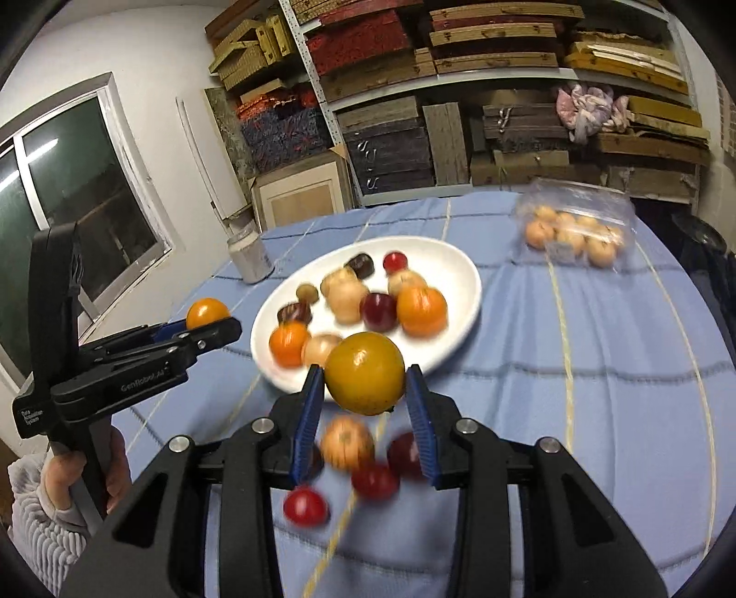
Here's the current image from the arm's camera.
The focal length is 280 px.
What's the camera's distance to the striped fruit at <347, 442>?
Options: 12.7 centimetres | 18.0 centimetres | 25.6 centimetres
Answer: 18.0 centimetres
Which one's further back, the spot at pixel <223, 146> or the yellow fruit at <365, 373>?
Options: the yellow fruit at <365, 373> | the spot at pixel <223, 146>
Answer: the spot at pixel <223, 146>
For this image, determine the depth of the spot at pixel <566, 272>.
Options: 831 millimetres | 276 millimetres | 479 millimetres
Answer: 276 millimetres
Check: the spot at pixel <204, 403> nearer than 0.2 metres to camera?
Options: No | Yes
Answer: No
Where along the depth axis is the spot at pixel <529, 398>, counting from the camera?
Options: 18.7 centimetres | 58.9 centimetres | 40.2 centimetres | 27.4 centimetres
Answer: 18.7 centimetres
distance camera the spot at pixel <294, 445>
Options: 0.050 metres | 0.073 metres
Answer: 0.073 metres
